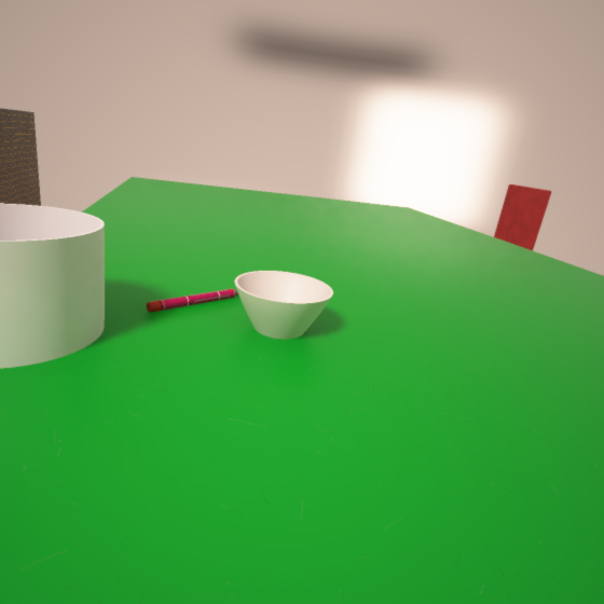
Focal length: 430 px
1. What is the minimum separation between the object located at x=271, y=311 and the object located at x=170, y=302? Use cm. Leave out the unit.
5.0
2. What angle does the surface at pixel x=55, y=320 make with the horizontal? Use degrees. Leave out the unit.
88
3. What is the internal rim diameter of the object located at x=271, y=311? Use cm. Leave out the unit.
9.1
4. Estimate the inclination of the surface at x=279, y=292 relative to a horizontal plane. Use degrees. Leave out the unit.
63
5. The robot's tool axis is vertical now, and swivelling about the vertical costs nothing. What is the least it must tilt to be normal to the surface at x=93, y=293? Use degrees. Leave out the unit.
88
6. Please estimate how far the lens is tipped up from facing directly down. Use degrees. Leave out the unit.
70
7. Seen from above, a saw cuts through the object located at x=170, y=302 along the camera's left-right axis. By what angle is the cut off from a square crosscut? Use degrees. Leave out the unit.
43
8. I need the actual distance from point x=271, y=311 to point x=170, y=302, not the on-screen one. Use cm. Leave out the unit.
11.9
